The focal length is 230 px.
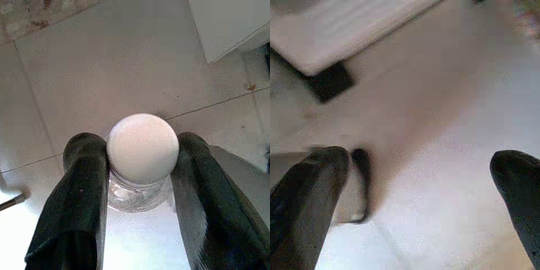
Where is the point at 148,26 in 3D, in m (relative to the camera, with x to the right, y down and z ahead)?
(0.034, -0.281, 0.588)

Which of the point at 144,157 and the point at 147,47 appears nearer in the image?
the point at 144,157

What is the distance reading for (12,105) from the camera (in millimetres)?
645

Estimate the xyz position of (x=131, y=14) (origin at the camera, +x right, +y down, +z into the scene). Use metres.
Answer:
(-0.008, -0.311, 0.586)

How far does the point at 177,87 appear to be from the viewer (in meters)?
0.607

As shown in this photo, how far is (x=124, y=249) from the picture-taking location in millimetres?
681

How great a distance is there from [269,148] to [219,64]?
0.260 meters

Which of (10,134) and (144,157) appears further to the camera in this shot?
(10,134)

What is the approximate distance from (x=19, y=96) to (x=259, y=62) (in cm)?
65.6

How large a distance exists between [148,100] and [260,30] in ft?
1.099

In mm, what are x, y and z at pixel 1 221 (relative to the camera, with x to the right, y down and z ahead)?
(-425, 278, 700)

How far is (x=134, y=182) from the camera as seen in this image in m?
0.084

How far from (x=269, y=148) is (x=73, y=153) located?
657mm

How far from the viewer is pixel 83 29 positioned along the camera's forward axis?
60.1cm

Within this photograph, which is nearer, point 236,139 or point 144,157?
point 144,157

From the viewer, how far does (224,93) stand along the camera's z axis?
604 mm

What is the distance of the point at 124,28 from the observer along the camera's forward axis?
59.2cm

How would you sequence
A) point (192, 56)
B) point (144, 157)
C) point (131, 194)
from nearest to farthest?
point (144, 157), point (131, 194), point (192, 56)

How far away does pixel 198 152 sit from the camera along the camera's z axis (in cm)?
8.0

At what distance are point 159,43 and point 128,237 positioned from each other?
555mm

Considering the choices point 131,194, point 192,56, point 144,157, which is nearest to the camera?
point 144,157

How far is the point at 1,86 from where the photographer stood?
0.639 meters

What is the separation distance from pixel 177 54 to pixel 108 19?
0.202 metres
